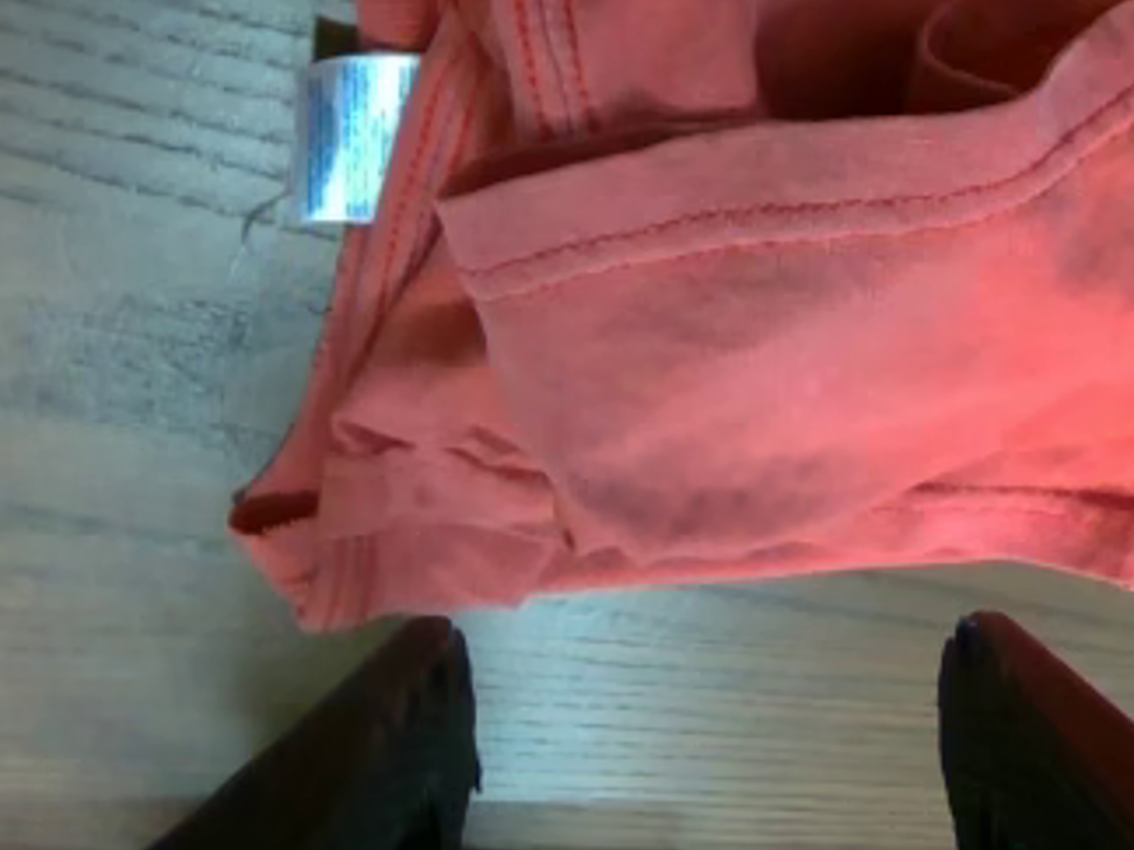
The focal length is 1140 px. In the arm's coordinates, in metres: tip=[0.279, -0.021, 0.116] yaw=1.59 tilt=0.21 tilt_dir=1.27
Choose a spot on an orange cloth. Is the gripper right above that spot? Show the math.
Orange cloth: pixel (1107, 145)
Spot straight below the gripper: (590, 209)
Gap right in the picture: about 0.085 m
Gap up in the picture: about 0.003 m
Picture right, in the arm's axes = (cos(yaw), sin(yaw)) = (cos(1.59), sin(1.59)) = (-0.019, 1.000)
Picture up, in the arm's axes = (-sin(yaw), cos(yaw)) = (-1.000, -0.019)
Move = gap right * picture right + gap up * picture up = 0.085 * (-0.019, 1.000) + 0.003 * (-1.000, -0.019) = (-0.005, 0.085) m
New position = tip + move = (0.279, -0.021) + (-0.005, 0.085) = (0.274, 0.064) m
Length of the move = sqrt((-0.005)^2 + 0.085^2) = 0.085 m
Lined up (within 0.02 m)? 0.085 >= 0.02, so no
